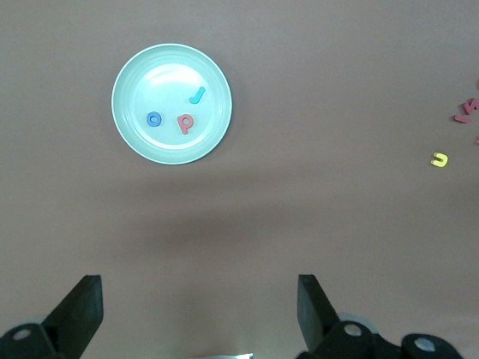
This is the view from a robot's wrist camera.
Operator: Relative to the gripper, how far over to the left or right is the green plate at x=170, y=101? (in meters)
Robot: 0.077 to the left
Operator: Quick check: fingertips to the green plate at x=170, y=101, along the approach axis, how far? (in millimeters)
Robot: 412
